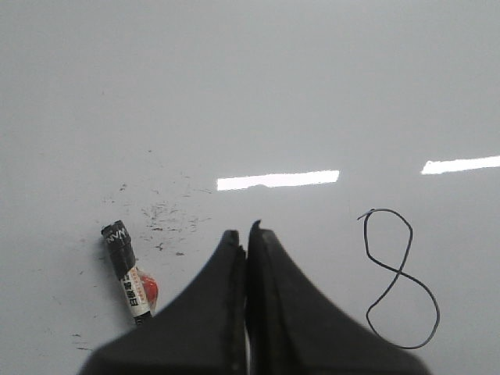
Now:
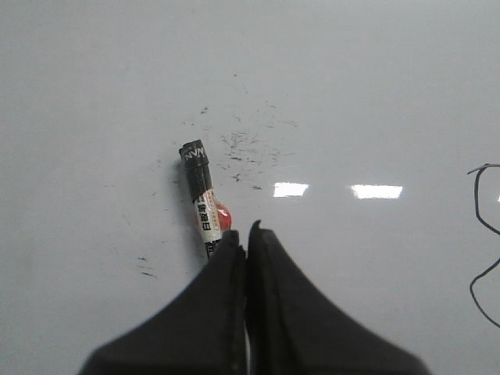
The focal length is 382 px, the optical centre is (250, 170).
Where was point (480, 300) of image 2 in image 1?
[375, 325]
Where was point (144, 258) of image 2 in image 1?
[78, 335]
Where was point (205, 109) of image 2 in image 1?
[124, 186]
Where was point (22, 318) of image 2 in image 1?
out of view
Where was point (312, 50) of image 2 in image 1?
[218, 122]
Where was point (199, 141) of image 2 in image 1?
[120, 221]
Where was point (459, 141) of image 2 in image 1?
[349, 191]
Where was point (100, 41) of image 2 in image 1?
[12, 130]
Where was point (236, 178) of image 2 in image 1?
[159, 247]
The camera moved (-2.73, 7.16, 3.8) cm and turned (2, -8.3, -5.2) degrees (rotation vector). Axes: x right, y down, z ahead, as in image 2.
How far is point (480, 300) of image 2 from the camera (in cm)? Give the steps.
Match in image 1: (375, 325)
Lens distortion: small
Without the rotation = (375, 325) rotated by (-2, 8.3, 5.2) degrees = (426, 365)
Disparity in y = 365 - 300 = 65 px
Pixels from centre = 365 - 170 = 195 px
Depth = (focal length · move down - pixels from centre · move ahead) / disparity = (382 · 7.16 - 195 · 3.8) / 65 = (2735.12 - 741) / 65 = 1994.12 / 65 = 30.7 cm
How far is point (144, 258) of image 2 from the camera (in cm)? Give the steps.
Match in image 1: (78, 335)
Lens distortion: small
Without the rotation = (78, 335) rotated by (-2, 8.3, 5.2) degrees = (125, 328)
Disparity in y = 328 - 258 = 70 px
Pixels from centre = 328 - 170 = 158 px
Depth = (focal length · move down - pixels from centre · move ahead) / disparity = (382 · 7.16 - 158 · 3.8) / 70 = (2735.12 - 600.4) / 70 = 2134.72 / 70 = 30.5 cm
